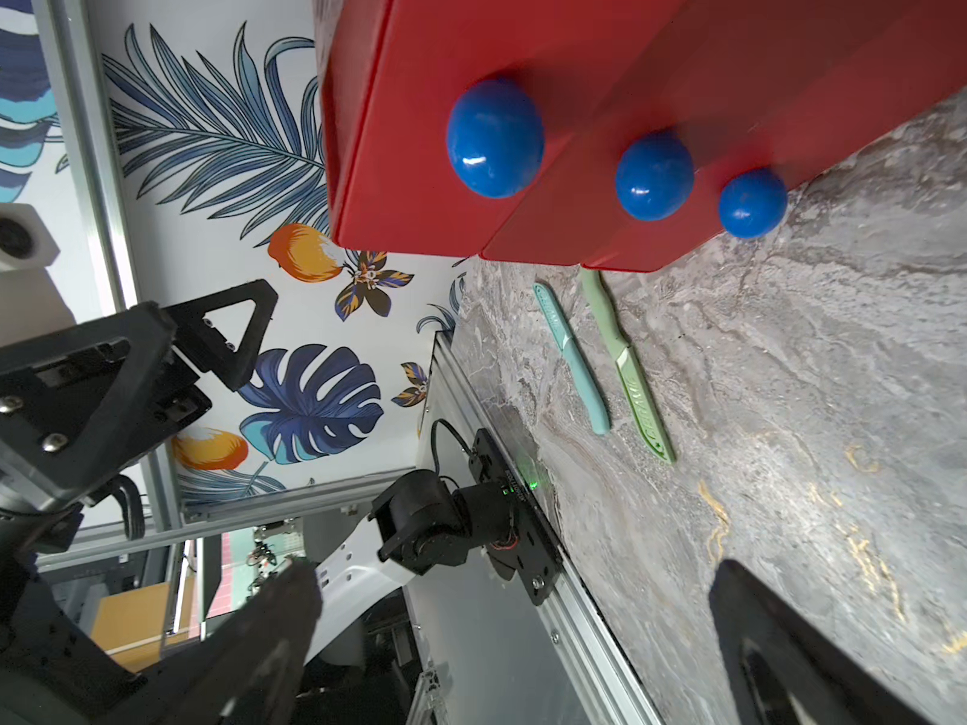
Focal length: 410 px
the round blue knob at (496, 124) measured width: 2.9 centimetres.
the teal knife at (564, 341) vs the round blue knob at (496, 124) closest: The round blue knob.
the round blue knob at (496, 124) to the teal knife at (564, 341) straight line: 28.1 centimetres.
